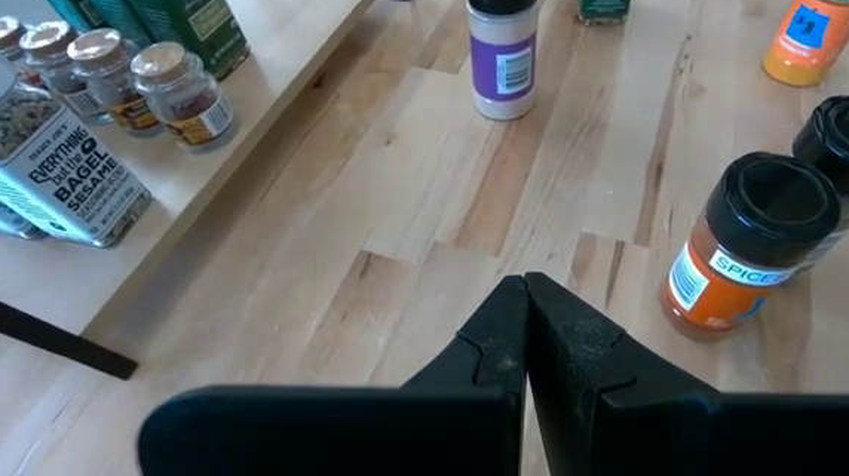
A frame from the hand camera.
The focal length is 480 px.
The purple label located at (x=505, y=63) has a depth from the camera of 33 centimetres.
The jar located at (x=189, y=103) is approximately 4 centimetres in width.
As the crow flies, the purple label located at (x=505, y=63) to the jar located at (x=189, y=103) is 20 centimetres.
